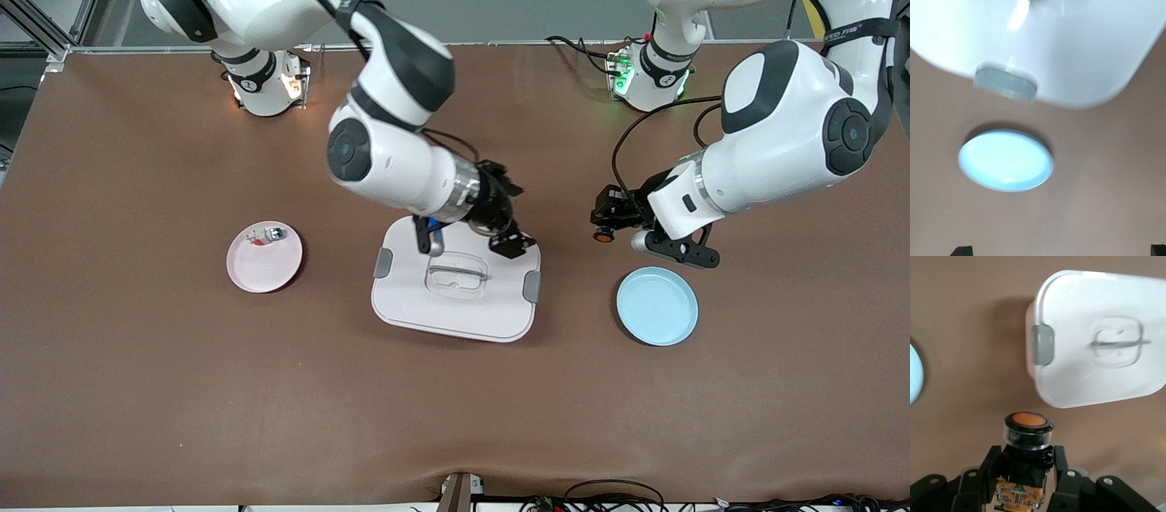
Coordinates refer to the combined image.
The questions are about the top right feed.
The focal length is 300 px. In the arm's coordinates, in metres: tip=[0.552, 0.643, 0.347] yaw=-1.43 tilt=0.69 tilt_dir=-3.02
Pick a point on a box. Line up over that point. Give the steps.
Box: at (1064, 23)
Where the gripper would land: (1071, 56)
Offset right in the image ≈ -0.006 m
Offset up in the image ≈ 0.034 m
Image right, in the arm's axes = (cos(yaw), sin(yaw)) = (cos(-1.43), sin(-1.43)) = (0.140, -0.990)
Image up, in the arm's axes = (-sin(yaw), cos(yaw)) = (0.990, 0.140)
Move = offset right × image right + offset up × image up = -0.006 × (0.140, -0.990) + 0.034 × (0.990, 0.140) = (0.033, 0.011) m
New position = tip + move = (0.552, 0.643) + (0.033, 0.011) = (0.585, 0.654) m
Distance to move = √(0.033² + 0.011²) = 0.035 m
Already lined up (within 0.02 m)? 0.035 ≥ 0.02, so no
